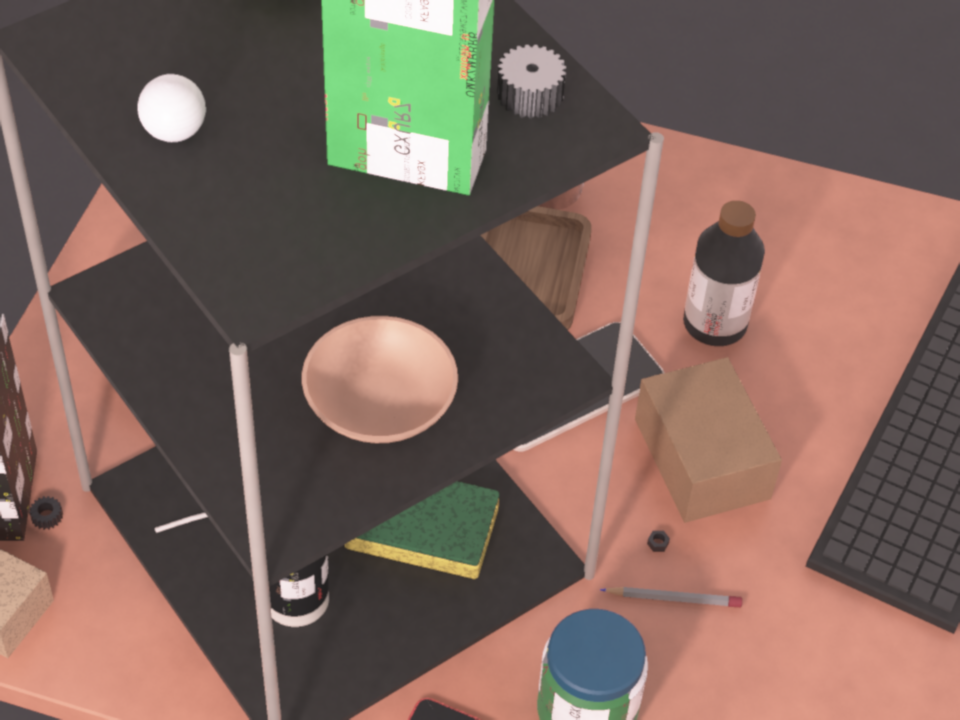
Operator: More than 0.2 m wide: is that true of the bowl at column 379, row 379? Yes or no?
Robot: No.
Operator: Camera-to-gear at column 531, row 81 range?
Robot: Roughly 1.19 m.
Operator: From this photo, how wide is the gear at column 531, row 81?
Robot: About 0.04 m, judging by the image.
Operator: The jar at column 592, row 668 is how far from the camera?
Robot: 1.43 m.
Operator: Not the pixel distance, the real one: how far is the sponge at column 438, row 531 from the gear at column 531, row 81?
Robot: Around 0.50 m, point to point.
